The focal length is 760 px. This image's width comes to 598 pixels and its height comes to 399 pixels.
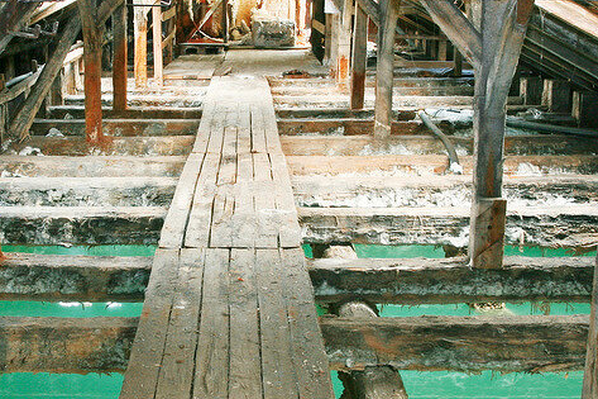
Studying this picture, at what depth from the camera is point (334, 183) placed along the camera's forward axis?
19.5ft

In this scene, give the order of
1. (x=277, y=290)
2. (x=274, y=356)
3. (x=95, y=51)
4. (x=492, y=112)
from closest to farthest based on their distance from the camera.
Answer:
(x=274, y=356) < (x=277, y=290) < (x=492, y=112) < (x=95, y=51)

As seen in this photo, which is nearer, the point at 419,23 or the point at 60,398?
the point at 60,398

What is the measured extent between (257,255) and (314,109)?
544 cm

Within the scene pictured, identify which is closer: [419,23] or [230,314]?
[230,314]

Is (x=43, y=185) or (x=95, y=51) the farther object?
(x=95, y=51)

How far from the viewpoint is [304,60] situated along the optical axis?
16315mm

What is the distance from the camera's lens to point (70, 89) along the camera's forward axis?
11657 millimetres

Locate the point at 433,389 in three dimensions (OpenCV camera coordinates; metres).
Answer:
(1.22, 1.75, 7.18)

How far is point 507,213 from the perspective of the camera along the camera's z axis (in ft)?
17.9

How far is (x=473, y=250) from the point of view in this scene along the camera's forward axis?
467cm

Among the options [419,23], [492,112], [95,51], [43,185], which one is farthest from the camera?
[419,23]

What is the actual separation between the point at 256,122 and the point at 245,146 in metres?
1.14

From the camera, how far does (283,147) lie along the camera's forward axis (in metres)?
7.22

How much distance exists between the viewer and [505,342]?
373cm

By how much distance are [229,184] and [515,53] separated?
236cm

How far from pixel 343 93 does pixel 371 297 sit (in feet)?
23.7

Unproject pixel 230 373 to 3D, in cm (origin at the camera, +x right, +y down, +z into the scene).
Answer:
(-27, 67, 295)

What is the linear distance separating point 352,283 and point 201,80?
868cm

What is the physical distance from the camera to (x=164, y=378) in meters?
2.90

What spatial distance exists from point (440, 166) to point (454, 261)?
7.56 feet

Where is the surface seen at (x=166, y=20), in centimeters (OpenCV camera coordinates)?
(-274, -366, 1539)

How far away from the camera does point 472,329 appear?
375cm
